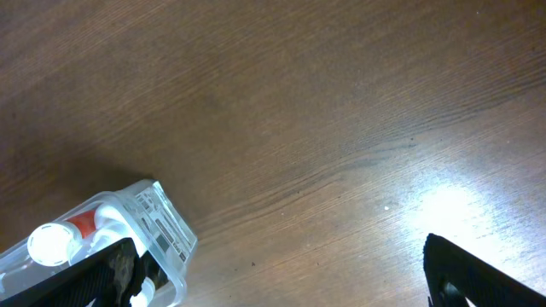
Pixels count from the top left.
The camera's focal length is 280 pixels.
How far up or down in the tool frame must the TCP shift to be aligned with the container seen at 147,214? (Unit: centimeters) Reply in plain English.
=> The up/down move of the end effector in its own frame that lines it up with the container seen at 147,214 is 10.2 centimeters down.
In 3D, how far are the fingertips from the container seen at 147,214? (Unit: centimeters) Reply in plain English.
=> Measured from the fingertips, the container seen at 147,214 is 22.4 centimeters away.
